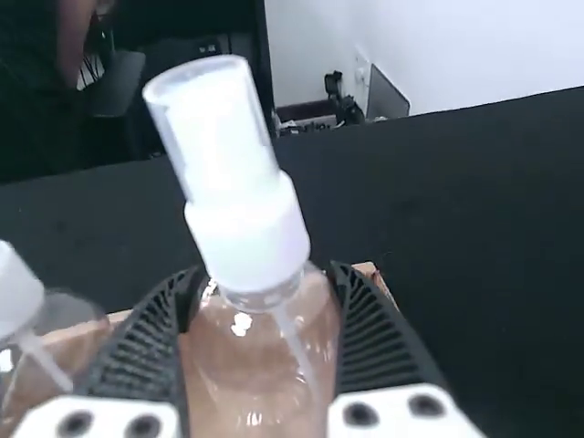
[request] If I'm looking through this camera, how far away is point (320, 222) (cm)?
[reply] 27.2 centimetres.
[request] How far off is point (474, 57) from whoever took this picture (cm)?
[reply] 75.7 centimetres.
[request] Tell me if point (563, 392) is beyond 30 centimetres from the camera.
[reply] No.
